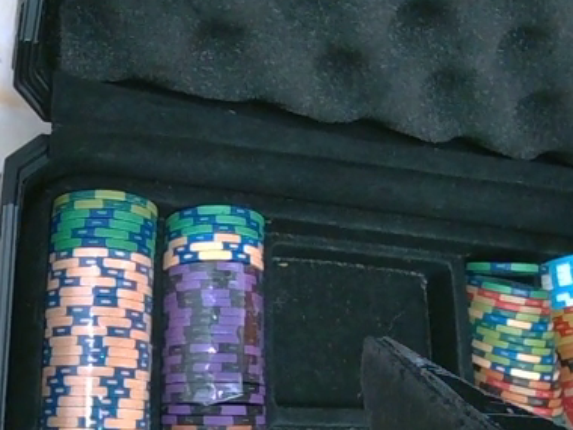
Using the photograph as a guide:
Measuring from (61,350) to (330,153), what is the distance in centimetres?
12.3

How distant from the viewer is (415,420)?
4.72 inches

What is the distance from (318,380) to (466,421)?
193 millimetres

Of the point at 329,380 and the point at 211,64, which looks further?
the point at 329,380

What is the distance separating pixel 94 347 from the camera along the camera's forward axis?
0.678 ft

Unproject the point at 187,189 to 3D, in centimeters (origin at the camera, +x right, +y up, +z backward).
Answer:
(-3.8, 1.0, -24.5)

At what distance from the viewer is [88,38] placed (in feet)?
0.739

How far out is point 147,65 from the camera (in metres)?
0.238

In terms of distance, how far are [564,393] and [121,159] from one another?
234 millimetres

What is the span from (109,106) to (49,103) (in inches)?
0.83

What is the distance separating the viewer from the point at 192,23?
23.9 cm

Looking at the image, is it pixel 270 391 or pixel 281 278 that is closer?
pixel 270 391

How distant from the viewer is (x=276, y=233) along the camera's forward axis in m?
0.279

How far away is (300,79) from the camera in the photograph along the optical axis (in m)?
0.258

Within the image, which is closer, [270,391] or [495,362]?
[270,391]

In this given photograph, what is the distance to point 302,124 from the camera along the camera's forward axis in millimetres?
261

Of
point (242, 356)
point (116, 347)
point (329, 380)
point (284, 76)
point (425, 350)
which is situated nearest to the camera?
point (116, 347)

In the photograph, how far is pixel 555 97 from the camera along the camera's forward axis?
30.6 cm

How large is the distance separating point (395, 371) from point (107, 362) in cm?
11.2

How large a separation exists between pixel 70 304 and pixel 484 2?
190 millimetres

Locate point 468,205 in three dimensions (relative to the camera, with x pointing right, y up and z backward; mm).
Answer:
(75, 3, -295)

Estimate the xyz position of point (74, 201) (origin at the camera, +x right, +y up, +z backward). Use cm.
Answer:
(-7.4, 0.5, -22.1)

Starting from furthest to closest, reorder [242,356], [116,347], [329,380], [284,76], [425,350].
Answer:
[425,350], [329,380], [284,76], [242,356], [116,347]
